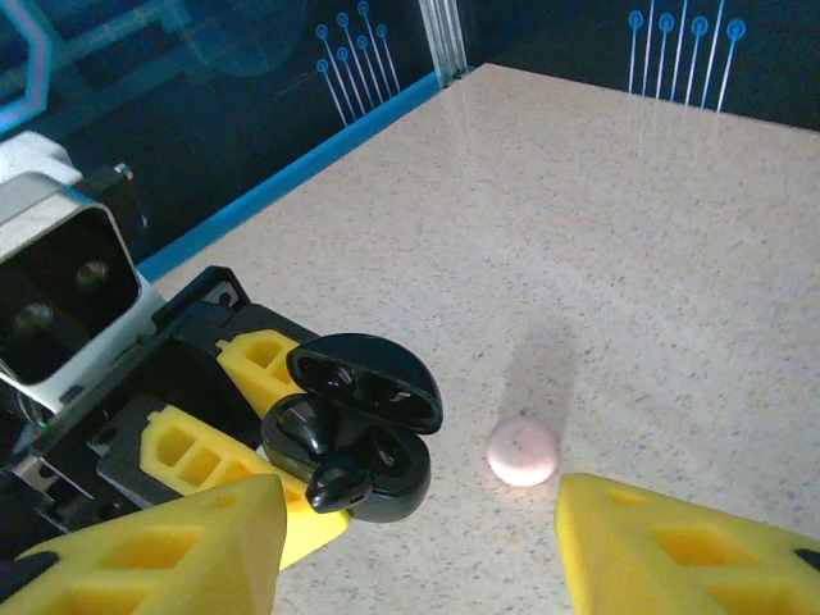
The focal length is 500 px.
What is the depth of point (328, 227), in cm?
60.3
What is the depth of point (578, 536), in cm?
8.2
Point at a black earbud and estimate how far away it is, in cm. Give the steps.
Position in the image: (346, 473)
Edges: (309, 501), (398, 442)
Apparent size = sqrt((398 - 309)^2 + (501 - 442)^2) = 107 px
Real size: about 2.7 cm
Distance = focal length * real size / apparent size = 500 * 2.7 / 107 = 12.6 cm
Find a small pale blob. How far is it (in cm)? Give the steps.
Position in the image: (522, 451)
Edges: (487, 451), (557, 451)
Apparent size = 557 - 487 = 70 px
Real size: about 4.7 cm
Distance = focal length * real size / apparent size = 500 * 4.7 / 70 = 33.6 cm
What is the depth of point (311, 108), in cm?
73.9
